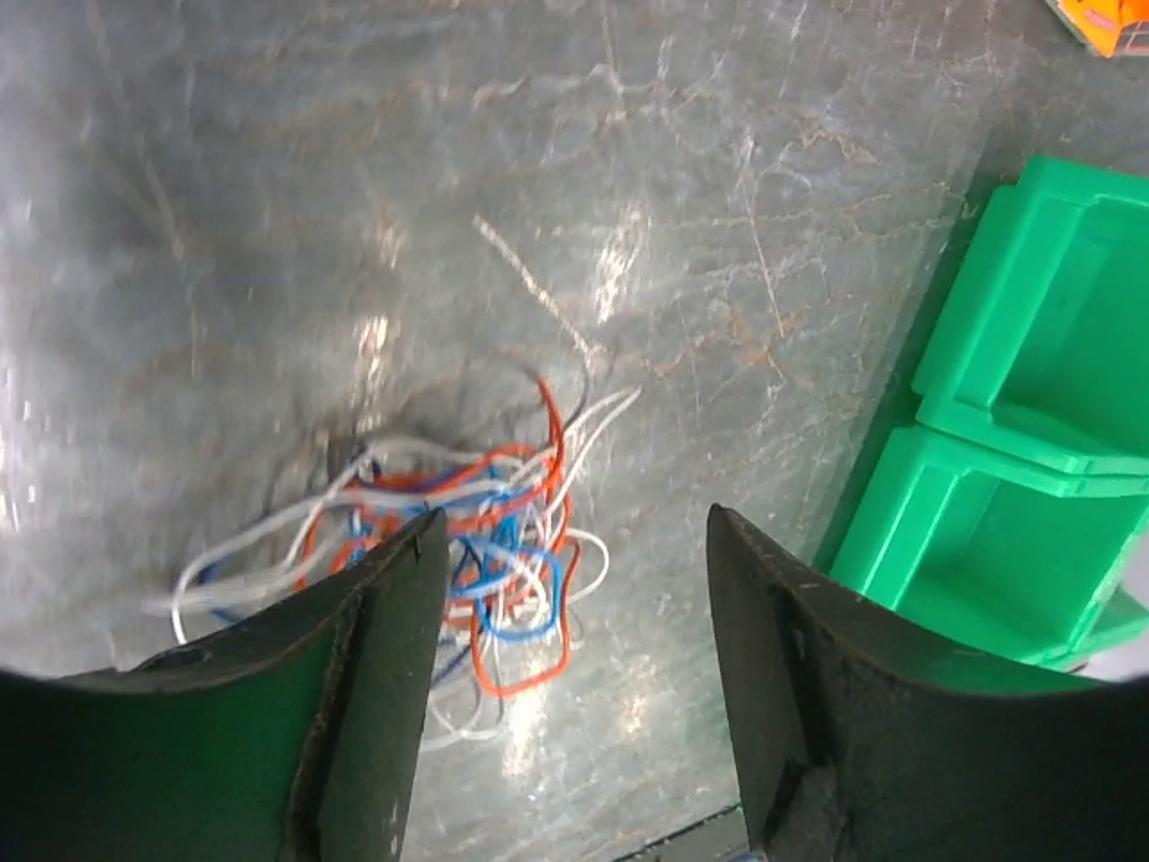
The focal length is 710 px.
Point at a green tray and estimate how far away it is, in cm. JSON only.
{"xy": [1034, 363], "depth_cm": 41.0}
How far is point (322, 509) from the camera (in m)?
0.21
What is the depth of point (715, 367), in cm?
27.4
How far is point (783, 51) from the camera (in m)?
0.23
